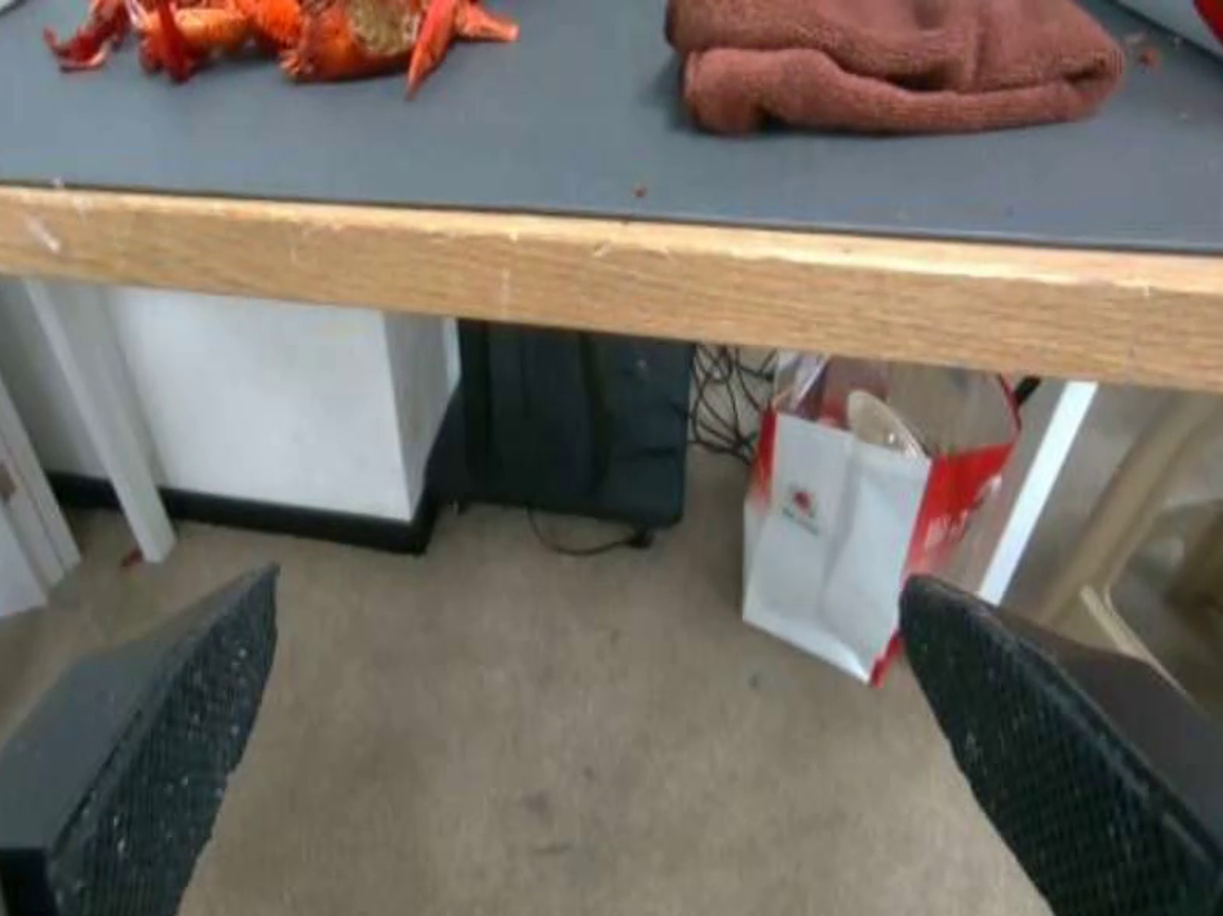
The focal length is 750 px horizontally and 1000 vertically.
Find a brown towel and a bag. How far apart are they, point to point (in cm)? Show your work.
Brown towel: at (800, 63), depth ≈ 22.4 cm
Bag: at (877, 464), depth ≈ 82.5 cm
Gap across the image ≈ 31.2 cm
Depth gap = 82.5 - 22.4 = 60.1 cm
Distance = √(gap across the image² + depth gap²) = √(31.2² + 60.1²) = 67.7 cm
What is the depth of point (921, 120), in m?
0.226
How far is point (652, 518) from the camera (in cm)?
110.0
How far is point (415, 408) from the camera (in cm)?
110.6
